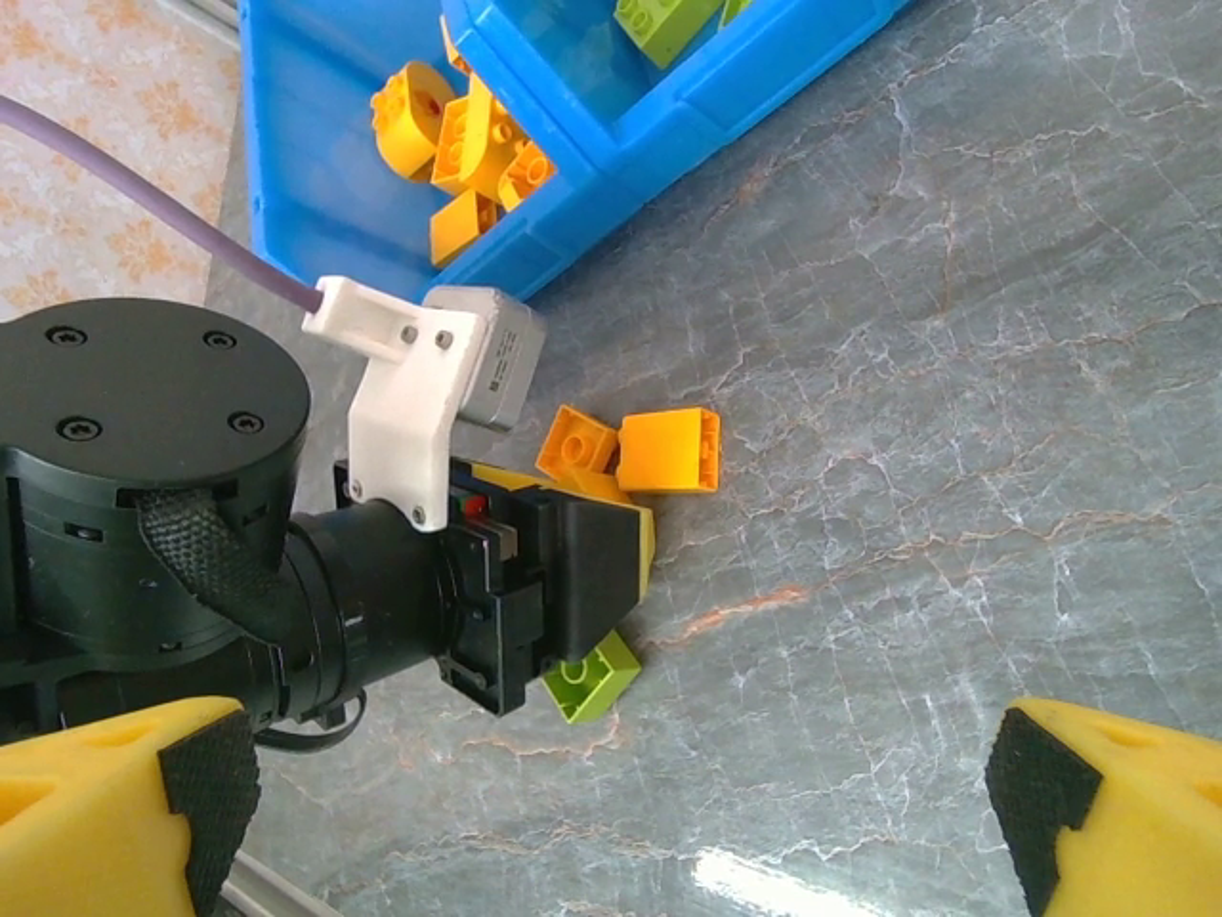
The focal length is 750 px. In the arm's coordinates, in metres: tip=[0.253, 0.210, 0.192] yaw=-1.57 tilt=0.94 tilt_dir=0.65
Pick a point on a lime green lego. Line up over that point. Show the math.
Lime green lego: at (587, 686)
Spot straight below the gripper: (992, 672)
Offset right in the image ≈ -0.151 m
Offset up in the image ≈ -0.008 m
Image right, in the arm's axes = (cos(yaw), sin(yaw)) = (cos(-1.57), sin(-1.57)) = (0.001, -1.000)
Image up, in the arm's axes = (-sin(yaw), cos(yaw)) = (1.000, 0.001)
Move = offset right · image right + offset up · image up = -0.151 · (0.001, -1.000) + (-0.008) · (1.000, 0.001) = (-0.008, 0.151) m
New position = tip + move = (0.253, 0.210) + (-0.008, 0.151) = (0.245, 0.361) m
Distance to move = √((-0.008)² + 0.151²) = 0.151 m
Lined up before moving (within 0.02 m)? 0.151 ≥ 0.02, so no
